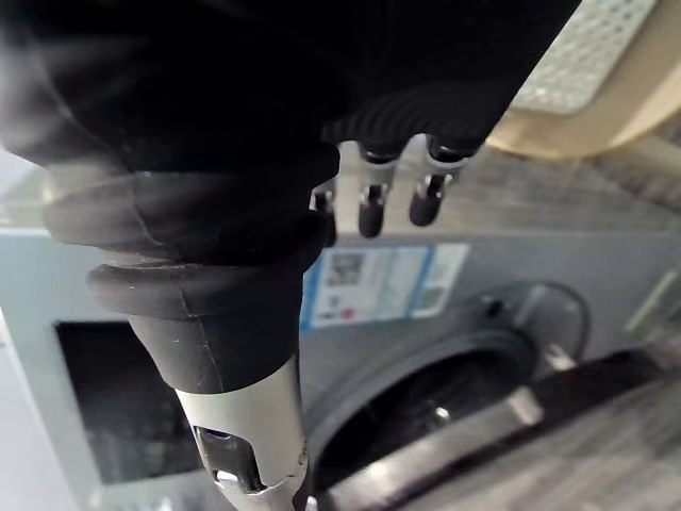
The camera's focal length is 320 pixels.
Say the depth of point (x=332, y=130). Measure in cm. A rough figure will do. 7 cm
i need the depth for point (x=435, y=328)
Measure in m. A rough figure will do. 0.27 m
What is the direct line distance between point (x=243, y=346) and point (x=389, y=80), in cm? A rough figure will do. 6 cm
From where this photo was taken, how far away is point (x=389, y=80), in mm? 58 mm
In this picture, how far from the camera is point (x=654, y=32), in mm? 205 mm
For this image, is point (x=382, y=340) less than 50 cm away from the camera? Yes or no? yes
